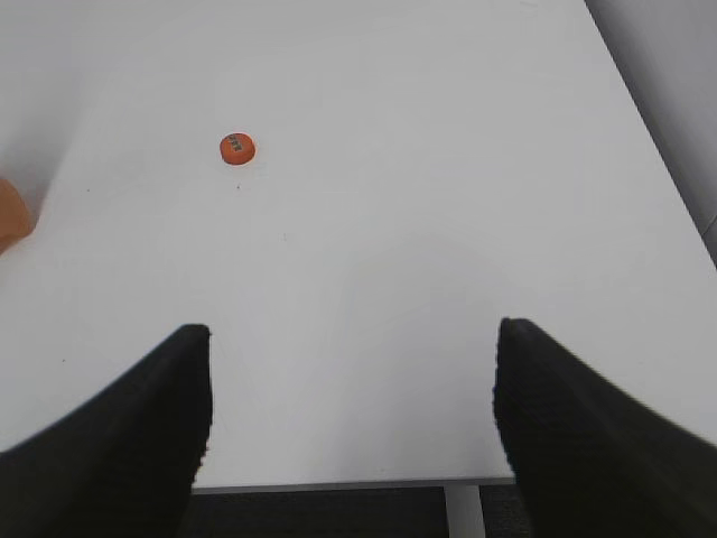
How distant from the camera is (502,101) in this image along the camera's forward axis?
0.516 m

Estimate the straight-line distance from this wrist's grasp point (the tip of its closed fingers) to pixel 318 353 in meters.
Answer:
0.262

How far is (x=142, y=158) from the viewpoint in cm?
49.5

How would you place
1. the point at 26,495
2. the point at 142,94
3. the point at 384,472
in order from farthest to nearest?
the point at 142,94 → the point at 384,472 → the point at 26,495

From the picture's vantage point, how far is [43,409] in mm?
362

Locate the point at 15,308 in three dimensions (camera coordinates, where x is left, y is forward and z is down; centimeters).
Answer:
(25.4, 40.7, 4.5)

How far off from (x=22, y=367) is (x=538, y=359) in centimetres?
39.0

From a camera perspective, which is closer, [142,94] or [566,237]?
[566,237]

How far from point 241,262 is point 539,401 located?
0.350 metres

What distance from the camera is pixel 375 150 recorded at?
1.599ft

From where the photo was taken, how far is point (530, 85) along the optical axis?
0.527 m

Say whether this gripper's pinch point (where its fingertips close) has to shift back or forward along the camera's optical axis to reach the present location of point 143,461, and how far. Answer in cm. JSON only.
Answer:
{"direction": "back", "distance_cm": 3.5}

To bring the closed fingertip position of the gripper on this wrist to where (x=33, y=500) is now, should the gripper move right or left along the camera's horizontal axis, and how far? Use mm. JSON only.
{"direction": "left", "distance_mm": 36}

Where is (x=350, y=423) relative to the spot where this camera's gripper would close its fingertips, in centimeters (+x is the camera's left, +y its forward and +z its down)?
(0.6, 22.8, 8.5)

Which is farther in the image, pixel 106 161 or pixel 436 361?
pixel 106 161

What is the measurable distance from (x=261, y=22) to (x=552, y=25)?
31.2 cm

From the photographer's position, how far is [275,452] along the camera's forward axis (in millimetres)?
340

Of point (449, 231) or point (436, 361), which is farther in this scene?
point (449, 231)

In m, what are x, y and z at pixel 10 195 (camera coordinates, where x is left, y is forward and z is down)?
(0.269, 0.425, -0.040)

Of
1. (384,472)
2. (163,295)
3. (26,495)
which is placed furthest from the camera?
(163,295)

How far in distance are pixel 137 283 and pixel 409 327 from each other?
0.207 m

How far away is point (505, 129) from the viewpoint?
495mm

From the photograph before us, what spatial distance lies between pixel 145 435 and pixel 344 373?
0.287 m

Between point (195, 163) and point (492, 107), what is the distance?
27.6 cm

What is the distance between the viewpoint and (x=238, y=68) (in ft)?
1.847

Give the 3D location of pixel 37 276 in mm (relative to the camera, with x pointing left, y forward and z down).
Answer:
(247, 423, 22)

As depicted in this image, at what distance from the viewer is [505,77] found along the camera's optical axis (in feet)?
1.756
